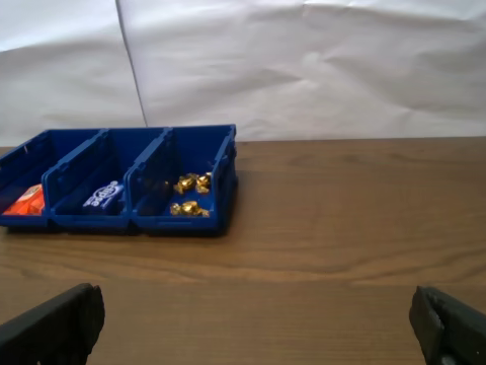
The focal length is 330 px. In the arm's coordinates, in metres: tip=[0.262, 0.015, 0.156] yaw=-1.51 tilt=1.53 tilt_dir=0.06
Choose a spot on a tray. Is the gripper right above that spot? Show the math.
Tray: pixel (204, 134)
Where the gripper would land: below the picture
Gap right in the picture ≈ -0.091 m
Gap up in the picture ≈ 0.362 m
Picture right, in the arm's axes = (cos(yaw), sin(yaw)) = (cos(-1.51), sin(-1.51)) = (0.061, -0.998)
Picture up, in the arm's axes = (-sin(yaw), cos(yaw)) = (0.998, 0.061)
Move = gap right × picture right + gap up × picture up = -0.091 × (0.061, -0.998) + 0.362 × (0.998, 0.061) = (0.356, 0.113) m
Target = tip + move = (0.262, 0.015) + (0.356, 0.113) = (0.618, 0.128) m
Distance to move = √(0.356² + 0.113²) = 0.374 m
Lined up (within 0.02 m)? 0.374 ≥ 0.02, so no
